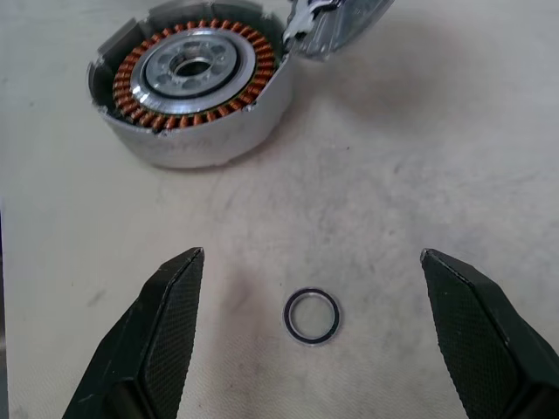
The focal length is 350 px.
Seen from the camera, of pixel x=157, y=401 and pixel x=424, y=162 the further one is pixel x=424, y=162.
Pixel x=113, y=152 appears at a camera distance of 6.3 inches.
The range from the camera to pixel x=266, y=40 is 6.5 inches.
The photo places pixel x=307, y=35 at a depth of 5.4 inches.
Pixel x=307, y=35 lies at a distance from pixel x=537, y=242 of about 4.5 inches.
